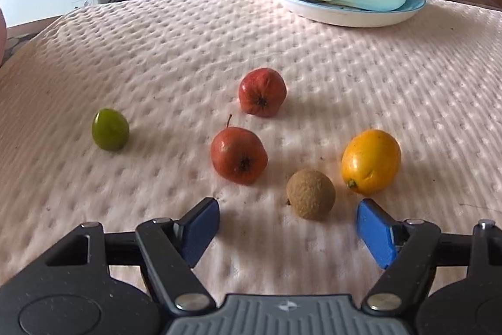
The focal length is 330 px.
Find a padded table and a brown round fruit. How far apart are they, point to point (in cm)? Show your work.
Padded table: pixel (160, 52), depth ≈ 29.8 cm
Brown round fruit: pixel (310, 195), depth ≈ 15.4 cm
Difference in the image plane ≈ 17.5 cm
Depth difference = 29.8 − 15.4 = 14.4 cm
Distance = √(difference in the image plane² + depth difference²) = √(17.5² + 14.4²) = 22.7 cm
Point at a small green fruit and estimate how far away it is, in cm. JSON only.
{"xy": [111, 129], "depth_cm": 18.7}
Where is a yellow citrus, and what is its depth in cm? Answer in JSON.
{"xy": [371, 168], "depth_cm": 16.4}
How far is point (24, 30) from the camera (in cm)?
38.7
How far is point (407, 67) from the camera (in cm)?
29.0
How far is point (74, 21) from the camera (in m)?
0.378
